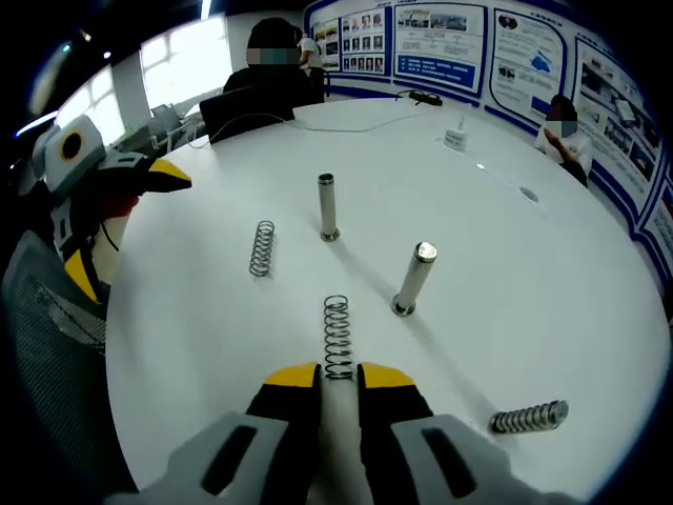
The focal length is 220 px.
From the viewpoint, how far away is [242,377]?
0.115 m

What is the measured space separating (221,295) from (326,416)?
0.382ft

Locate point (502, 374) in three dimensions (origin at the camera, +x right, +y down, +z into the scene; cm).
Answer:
(11.0, 7.8, 10.6)

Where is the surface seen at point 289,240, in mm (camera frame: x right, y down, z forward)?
(-44, -17, 190)

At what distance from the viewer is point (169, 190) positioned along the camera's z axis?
0.460ft

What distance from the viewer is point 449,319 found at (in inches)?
5.41

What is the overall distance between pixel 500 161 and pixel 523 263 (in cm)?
30.3

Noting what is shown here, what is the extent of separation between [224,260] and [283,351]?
10.1cm

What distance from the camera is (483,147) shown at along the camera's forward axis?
14.75 inches

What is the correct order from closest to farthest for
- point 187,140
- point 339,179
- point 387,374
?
1. point 387,374
2. point 339,179
3. point 187,140

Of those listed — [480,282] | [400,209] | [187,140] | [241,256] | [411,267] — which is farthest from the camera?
[187,140]

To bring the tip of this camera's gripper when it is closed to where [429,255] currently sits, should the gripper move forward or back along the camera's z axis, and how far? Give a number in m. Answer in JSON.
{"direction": "back", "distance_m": 0.025}

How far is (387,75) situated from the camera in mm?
2004

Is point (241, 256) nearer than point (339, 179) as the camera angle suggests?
Yes

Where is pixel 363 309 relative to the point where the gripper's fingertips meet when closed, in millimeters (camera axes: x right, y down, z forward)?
(11, -28, 20)

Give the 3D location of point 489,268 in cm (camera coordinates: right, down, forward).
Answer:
(13.2, 0.8, 16.4)

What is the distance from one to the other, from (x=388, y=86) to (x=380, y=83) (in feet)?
0.558

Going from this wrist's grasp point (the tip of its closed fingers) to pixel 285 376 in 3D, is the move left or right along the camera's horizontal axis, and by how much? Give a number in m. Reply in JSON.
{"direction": "left", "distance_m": 0.027}

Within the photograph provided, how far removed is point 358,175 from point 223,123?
1.322 ft

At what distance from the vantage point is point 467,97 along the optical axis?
1.408 metres

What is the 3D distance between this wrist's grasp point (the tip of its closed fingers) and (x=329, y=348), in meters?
0.013

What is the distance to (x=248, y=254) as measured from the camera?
18.0 cm

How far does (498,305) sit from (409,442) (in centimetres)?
14.4

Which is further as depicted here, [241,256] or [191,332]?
[241,256]

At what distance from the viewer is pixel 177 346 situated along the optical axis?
0.123 meters

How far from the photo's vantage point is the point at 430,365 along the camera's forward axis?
118 mm

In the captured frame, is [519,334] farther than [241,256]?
No
